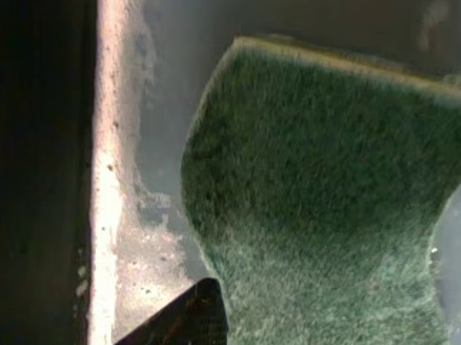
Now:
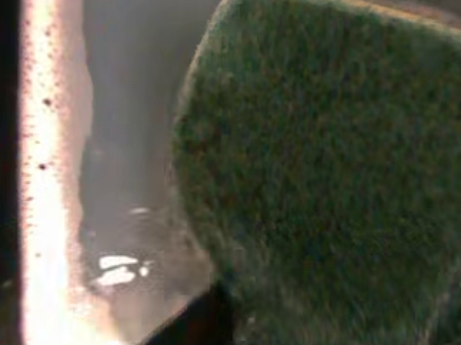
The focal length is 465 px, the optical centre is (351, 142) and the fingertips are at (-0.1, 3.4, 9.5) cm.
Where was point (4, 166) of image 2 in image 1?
[81, 168]
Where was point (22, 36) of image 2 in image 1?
[97, 79]
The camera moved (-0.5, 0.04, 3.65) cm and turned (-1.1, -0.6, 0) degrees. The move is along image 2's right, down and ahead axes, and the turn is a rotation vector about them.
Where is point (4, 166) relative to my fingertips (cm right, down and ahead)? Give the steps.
Same point in image 1: (81, 168)
Lens distortion: small
With the camera's turn undone = (81, 168) rotated by (1.1, 0.6, 0) degrees = (88, 159)
Parallax in x = 88 - 4 = 84 px
Pixels from centre = 88 - 351 = -263 px
Depth = (focal length · move right - pixels from centre · move ahead) / parallax = (465 · (-0.5) - (-263) · 3.65) / 84 = (-232.5 - (-959.95)) / 84 = 727.45 / 84 = 8.7 cm
Right of the camera = (x - centre x) · depth / focal length = (4 - 351) · 8.7 / 465 = -6.5 cm
Down from the camera = (y - centre y) · depth / focal length = (166 - 142) · 8.7 / 465 = 0.4 cm
From the fingertips = (right, down, depth) - fingertips = (-6.5, 0.4, 8.7) - (-0.1, 3.4, 9.5) = (-6.4, -3.0, -0.8) cm
Would closing now pinch that exact spot? no
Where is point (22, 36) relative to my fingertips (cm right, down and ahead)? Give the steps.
Same point in image 1: (97, 79)
Lens distortion: small
With the camera's turn undone = (97, 79) rotated by (1.1, 0.6, 0) degrees = (103, 70)
Parallax in x = 103 - 22 = 81 px
Pixels from centre = 103 - 351 = -248 px
Depth = (focal length · move right - pixels from centre · move ahead) / parallax = (465 · (-0.5) - (-248) · 3.65) / 81 = (-232.5 - (-905.2)) / 81 = 672.7 / 81 = 8.3 cm
Right of the camera = (x - centre x) · depth / focal length = (22 - 351) · 8.3 / 465 = -5.9 cm
Down from the camera = (y - centre y) · depth / focal length = (36 - 142) · 8.3 / 465 = -1.9 cm
From the fingertips = (right, down, depth) - fingertips = (-5.9, -1.9, 8.3) - (-0.1, 3.4, 9.5) = (-5.8, -5.3, -1.2) cm
Would closing now pinch that exact spot? no
